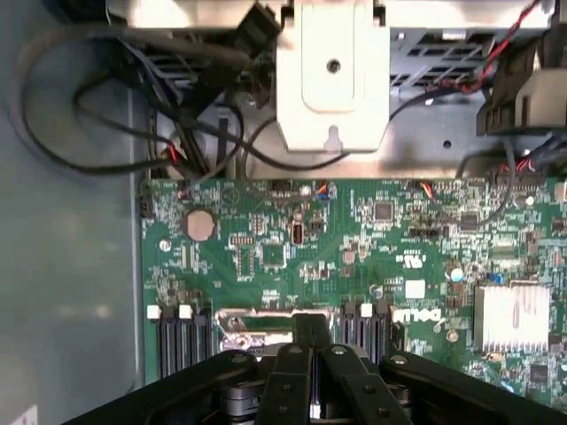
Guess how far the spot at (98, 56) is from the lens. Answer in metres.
It's about 0.186m away.
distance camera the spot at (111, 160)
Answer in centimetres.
The camera is 20.0cm from the spot at (111, 160).
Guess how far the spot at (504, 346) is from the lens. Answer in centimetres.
About 23.1cm from the camera.
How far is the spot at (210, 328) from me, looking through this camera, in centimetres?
Somewhere near 23.7cm.
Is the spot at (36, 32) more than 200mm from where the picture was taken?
nope
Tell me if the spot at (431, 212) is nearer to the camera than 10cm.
nope
